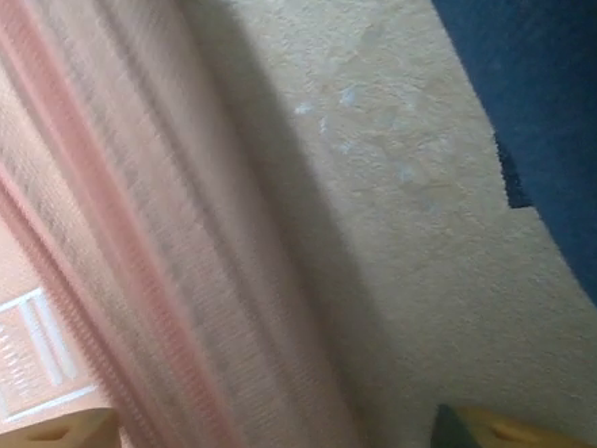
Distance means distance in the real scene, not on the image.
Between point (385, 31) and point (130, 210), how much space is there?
2.15 inches

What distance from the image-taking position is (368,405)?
0.316ft

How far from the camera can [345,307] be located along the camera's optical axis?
9.5 cm

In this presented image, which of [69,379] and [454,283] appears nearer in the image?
[454,283]

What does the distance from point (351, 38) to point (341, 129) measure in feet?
0.048

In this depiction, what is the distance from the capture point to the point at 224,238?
0.325 feet

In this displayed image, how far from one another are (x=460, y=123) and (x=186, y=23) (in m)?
0.051

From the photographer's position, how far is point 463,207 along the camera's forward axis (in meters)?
0.088

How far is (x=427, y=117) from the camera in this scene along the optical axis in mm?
87

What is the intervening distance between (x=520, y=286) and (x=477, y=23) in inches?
1.62

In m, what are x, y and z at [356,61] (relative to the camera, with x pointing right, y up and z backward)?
(0.009, 0.027, -0.089)

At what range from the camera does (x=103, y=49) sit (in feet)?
0.316

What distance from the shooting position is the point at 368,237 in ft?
0.303

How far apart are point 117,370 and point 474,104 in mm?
82

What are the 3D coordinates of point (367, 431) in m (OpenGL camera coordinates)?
(0.013, -0.038, -0.097)

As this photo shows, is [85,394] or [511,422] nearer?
[511,422]

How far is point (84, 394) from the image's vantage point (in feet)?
0.370

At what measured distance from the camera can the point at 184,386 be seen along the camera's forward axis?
0.335 feet

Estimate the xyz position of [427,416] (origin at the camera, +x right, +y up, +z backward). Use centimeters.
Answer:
(2.3, -3.4, -9.4)

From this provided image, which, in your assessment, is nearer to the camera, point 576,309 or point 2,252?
point 576,309

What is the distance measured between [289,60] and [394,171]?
2.6cm
